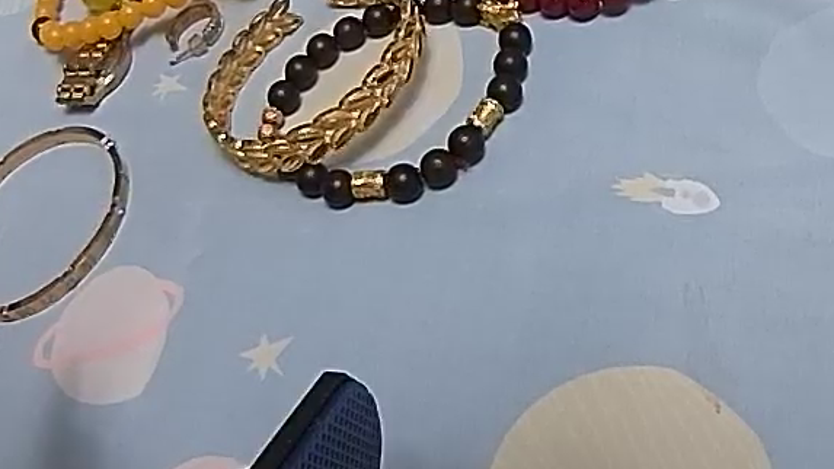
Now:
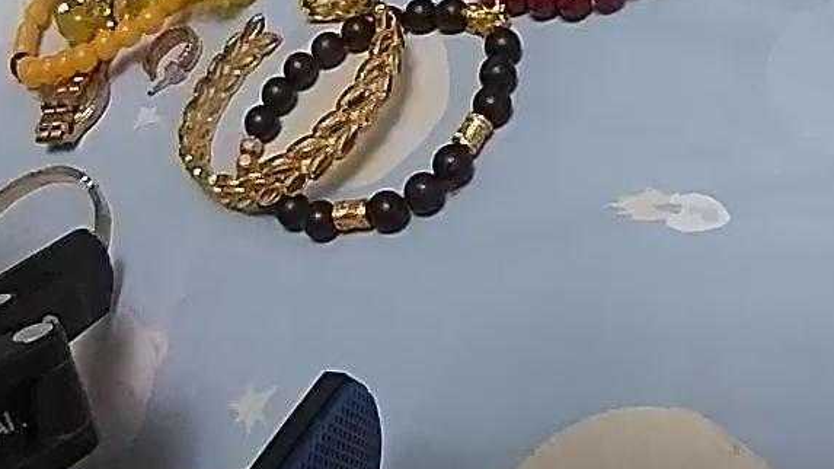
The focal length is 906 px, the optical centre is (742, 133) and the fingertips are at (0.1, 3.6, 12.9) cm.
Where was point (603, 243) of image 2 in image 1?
[602, 220]
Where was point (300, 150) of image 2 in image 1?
[324, 122]
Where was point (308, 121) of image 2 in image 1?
[331, 97]
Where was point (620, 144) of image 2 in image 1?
[621, 133]
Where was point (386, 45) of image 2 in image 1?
[410, 31]
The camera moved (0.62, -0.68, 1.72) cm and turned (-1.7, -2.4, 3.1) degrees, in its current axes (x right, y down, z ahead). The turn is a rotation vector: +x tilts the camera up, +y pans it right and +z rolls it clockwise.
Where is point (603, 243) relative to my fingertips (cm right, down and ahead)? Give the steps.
Match in image 1: (602, 220)
Lens distortion: small
Without the rotation = (602, 220) rotated by (1.7, 2.4, -3.1) degrees = (645, 199)
Disparity in y = 199 − 243 = -44 px
Pixels from centre = 199 − 133 = 66 px
Depth = (focal length × move down − pixels from centre × move ahead) / disparity = (906 × (-0.68) − 66 × 1.72) / (-44) = (-616.08 − 113.52) / (-44) = -729.6 / (-44) = 16.6 cm
Right of the camera = (x − centre x) × depth / focal length = (603 − 742) × 16.6 / 906 = -2.5 cm
Down from the camera = (y − centre y) × depth / focal length = (243 − 133) × 16.6 / 906 = 2.0 cm
Offset = (right, down, depth) − fingertips = (-2.5, 2.0, 16.6) − (0.1, 3.6, 12.9) = (-2.6, -1.6, 3.7) cm
Between the fingers? no
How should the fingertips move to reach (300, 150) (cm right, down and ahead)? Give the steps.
Match in image 1: (324, 122)
Lens distortion: significant, but it mostly cancels in the depth
Without the rotation = (324, 122) rotated by (1.7, 2.4, -3.1) degrees = (368, 117)
Disparity in x = 368 − 300 = 68 px
Pixels from centre = 368 − 742 = -374 px
Depth = (focal length × move right − pixels from centre × move ahead) / disparity = (906 × 0.62 − (-374) × 1.72) / 68 = (561.72 − (-643.28)) / 68 = 1205 / 68 = 17.7 cm
Right of the camera ≈ -9.5 cm
Down from the camera ≈ 0.4 cm
Offset = (right, down, depth) − fingertips = (-9.5, 0.4, 17.7) − (0.1, 3.6, 12.9) = (-9.6, -3.2, 4.8) cm
Between the fingers? no
